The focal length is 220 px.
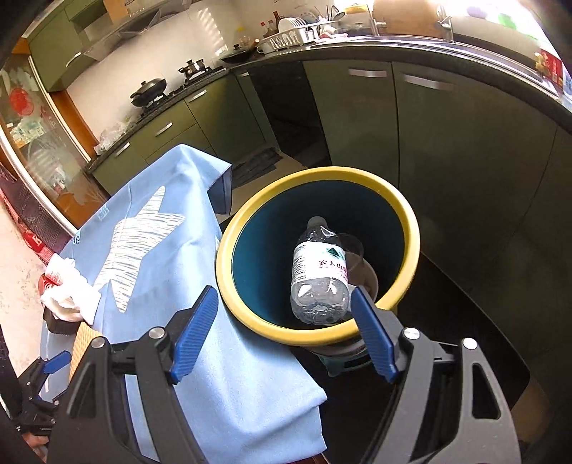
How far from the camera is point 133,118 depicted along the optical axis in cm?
134.9

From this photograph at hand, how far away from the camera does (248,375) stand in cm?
14.7

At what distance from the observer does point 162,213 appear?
28.9 centimetres

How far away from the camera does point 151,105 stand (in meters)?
1.26

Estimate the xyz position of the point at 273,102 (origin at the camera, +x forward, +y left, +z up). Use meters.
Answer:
(1.069, 0.056, 0.732)

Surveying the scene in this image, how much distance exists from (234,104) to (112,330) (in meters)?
1.59

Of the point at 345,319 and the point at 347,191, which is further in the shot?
the point at 347,191

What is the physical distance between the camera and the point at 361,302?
0.321 feet

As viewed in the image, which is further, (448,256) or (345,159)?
(345,159)

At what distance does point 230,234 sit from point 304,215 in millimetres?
118

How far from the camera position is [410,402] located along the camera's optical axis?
39 millimetres

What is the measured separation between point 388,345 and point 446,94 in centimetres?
49.6

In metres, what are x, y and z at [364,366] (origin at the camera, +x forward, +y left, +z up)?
(0.615, -0.277, -0.456)

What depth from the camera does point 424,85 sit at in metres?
0.31

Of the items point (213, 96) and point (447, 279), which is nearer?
point (447, 279)

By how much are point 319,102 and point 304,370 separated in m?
0.85

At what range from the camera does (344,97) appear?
594 millimetres
